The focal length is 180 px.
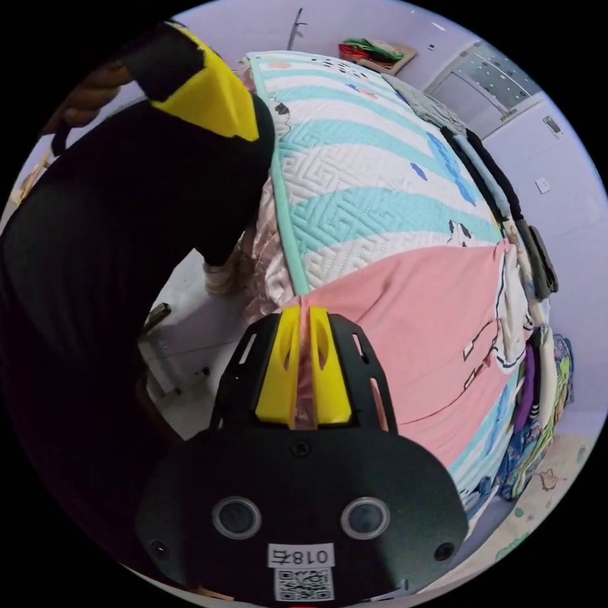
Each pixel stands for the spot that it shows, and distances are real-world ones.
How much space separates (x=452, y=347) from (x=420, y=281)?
0.08 m

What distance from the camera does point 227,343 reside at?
0.52 m

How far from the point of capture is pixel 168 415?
442 mm

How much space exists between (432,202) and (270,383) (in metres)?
0.26

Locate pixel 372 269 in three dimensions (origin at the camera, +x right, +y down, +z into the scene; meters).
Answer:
(0.055, -0.029, 0.139)

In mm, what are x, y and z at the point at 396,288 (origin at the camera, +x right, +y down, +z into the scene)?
(75, -13, 135)

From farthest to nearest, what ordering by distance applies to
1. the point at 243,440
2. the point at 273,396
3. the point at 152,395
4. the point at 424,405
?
the point at 152,395
the point at 424,405
the point at 273,396
the point at 243,440

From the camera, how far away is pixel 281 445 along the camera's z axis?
44 millimetres

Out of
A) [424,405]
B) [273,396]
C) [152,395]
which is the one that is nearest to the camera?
[273,396]

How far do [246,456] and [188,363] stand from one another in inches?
22.99

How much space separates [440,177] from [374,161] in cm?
16.0

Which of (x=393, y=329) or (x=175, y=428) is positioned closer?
(x=393, y=329)

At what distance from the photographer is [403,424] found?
12.8cm

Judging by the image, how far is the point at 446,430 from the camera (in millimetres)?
128

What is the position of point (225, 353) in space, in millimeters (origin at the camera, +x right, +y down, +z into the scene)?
(-244, 150, 512)

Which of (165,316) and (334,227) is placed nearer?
(334,227)

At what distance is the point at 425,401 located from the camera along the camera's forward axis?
0.427 feet

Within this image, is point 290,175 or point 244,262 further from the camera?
point 244,262

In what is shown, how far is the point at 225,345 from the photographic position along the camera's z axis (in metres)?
0.52

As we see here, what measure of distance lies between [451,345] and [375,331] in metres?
0.09

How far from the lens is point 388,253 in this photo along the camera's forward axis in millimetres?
144

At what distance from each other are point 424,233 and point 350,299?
0.11 m

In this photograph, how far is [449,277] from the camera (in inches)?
5.86
